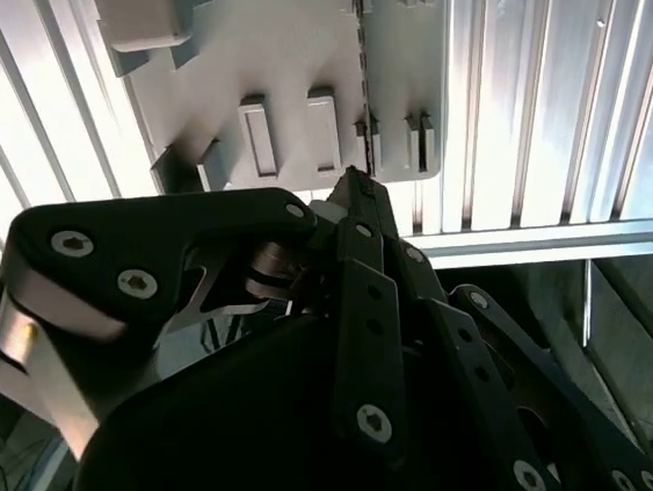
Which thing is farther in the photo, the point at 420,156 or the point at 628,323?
the point at 628,323

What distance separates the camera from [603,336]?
145.5 cm

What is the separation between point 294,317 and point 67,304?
0.039m

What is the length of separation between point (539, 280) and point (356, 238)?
55.30 inches

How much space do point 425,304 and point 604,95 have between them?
29.0 centimetres

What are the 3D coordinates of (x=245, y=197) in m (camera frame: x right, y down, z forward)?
(-0.019, -0.011, 0.110)

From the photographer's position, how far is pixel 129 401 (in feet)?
0.207

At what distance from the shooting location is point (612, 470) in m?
0.084

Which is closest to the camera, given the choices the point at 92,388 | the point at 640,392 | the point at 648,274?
the point at 92,388

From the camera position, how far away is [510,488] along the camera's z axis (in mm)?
65

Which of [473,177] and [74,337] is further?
[473,177]

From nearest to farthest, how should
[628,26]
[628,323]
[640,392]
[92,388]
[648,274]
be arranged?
[92,388], [628,26], [648,274], [628,323], [640,392]

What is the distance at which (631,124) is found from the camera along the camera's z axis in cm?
32.1

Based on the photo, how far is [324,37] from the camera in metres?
0.289

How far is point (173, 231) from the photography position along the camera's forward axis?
89 millimetres

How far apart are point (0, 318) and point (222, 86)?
0.257 meters

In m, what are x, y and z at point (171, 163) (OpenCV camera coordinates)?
(-0.112, -0.060, 0.330)

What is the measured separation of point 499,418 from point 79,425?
6.7cm

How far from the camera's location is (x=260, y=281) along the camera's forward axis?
113mm

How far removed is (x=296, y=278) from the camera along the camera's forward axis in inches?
4.52

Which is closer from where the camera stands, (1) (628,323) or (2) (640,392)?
(1) (628,323)

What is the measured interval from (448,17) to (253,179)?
0.571ft

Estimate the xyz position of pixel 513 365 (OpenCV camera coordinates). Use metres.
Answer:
(0.044, 0.028, 0.109)
